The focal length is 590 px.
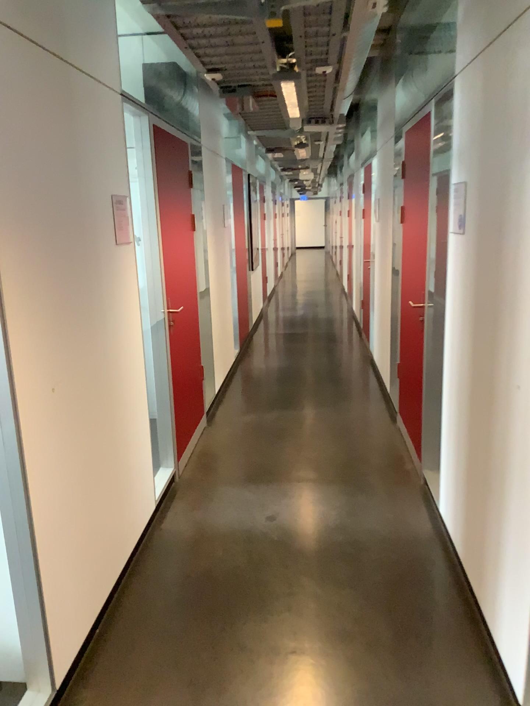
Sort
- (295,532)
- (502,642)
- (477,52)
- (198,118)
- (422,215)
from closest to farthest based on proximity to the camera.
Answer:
(502,642)
(477,52)
(295,532)
(422,215)
(198,118)

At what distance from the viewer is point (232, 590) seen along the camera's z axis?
8.44 ft

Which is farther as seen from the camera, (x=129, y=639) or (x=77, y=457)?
(x=129, y=639)

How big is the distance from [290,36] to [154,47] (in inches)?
93.7

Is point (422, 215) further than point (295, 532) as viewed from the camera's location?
Yes

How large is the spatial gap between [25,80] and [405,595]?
2405 mm

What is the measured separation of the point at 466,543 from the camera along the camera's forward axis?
7.88ft

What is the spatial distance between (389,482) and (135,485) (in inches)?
60.8

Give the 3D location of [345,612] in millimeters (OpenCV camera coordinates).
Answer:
(334, 1098, 2408)

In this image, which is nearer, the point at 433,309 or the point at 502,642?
the point at 502,642

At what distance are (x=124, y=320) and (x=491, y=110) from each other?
1768 millimetres

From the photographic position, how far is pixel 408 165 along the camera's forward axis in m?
3.74

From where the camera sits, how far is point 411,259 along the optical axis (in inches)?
153

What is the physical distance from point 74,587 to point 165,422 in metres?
1.46

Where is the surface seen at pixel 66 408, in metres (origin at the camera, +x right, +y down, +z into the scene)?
(-0.68, 0.22, 2.03)

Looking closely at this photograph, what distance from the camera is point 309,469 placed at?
3762 mm

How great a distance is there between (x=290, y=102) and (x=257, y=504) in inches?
99.6

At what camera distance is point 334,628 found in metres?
2.31

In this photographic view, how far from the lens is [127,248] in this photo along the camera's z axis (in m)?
2.84

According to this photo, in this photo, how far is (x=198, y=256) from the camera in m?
4.53

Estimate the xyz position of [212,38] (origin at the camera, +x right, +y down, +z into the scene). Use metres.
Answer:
(-0.22, -1.30, 2.48)

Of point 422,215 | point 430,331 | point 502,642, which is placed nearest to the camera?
point 502,642

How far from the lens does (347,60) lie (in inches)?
118
